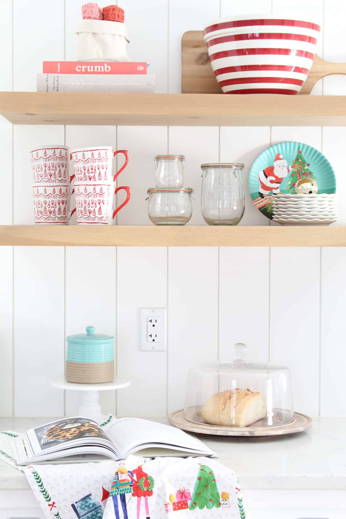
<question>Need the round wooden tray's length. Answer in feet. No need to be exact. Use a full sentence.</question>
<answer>From one end to the other, the round wooden tray is roughly 1ft.</answer>
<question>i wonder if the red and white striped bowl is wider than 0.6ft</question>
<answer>Yes</answer>
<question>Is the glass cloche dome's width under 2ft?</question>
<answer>Yes</answer>
